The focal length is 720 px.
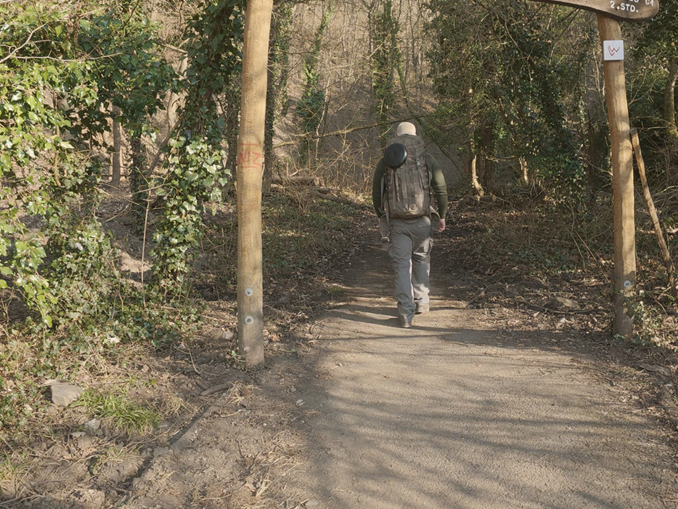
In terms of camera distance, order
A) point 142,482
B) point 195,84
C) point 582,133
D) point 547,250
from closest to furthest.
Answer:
point 142,482 < point 195,84 < point 547,250 < point 582,133

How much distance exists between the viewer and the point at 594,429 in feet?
16.7

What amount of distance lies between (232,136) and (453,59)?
491 cm

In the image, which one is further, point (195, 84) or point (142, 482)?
point (195, 84)

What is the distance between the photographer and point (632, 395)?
5.61 meters

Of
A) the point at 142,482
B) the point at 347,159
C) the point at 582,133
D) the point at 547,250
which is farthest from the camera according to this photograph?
the point at 347,159

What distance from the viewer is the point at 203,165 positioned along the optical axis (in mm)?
7196

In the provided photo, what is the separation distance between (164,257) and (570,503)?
466cm

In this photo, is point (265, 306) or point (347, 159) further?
point (347, 159)

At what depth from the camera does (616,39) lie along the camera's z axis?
6.42 metres

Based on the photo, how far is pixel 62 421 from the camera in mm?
5339

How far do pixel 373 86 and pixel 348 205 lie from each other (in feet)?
12.5

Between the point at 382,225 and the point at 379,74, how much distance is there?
523 inches

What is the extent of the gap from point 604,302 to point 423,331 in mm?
2263

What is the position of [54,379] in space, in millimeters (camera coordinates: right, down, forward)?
(-2249, 983, 5932)

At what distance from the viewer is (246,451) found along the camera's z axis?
5002 mm

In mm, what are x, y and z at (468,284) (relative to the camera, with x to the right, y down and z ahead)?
(1777, 404, 9833)

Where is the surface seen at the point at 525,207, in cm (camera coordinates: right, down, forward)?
(357, -90, 1357)

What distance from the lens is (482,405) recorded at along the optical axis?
18.2 ft

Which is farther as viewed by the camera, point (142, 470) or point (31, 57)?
point (31, 57)

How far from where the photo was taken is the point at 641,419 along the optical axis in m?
5.20

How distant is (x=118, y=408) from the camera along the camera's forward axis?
5.46 meters

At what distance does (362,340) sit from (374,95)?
15.4 m
